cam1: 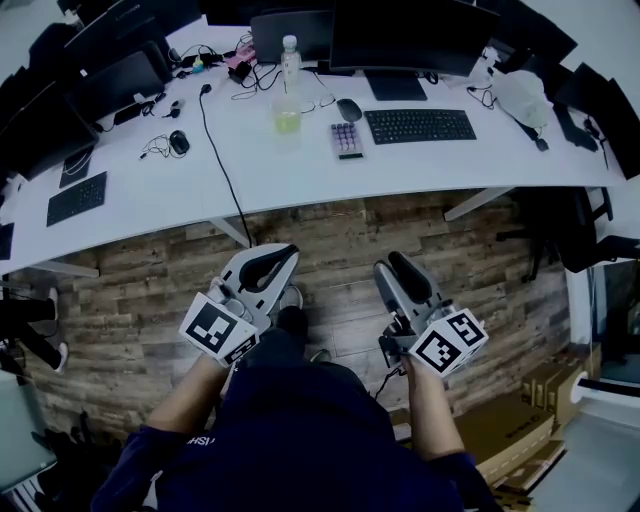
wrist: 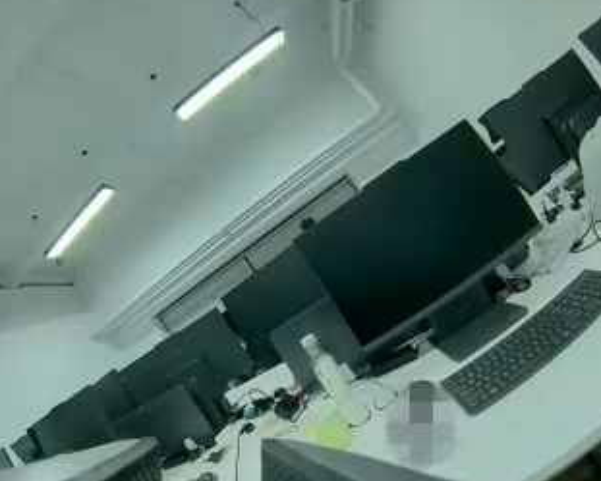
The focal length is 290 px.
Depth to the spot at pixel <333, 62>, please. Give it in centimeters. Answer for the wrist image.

354cm, roughly.

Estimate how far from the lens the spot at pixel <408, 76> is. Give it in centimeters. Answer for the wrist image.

Depth: 307cm.

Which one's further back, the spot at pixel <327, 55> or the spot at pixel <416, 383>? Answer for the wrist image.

The spot at pixel <327, 55> sits farther back.

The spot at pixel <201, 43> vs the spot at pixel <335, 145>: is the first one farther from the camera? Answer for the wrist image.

no

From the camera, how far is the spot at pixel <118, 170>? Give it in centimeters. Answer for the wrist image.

That's 301cm.

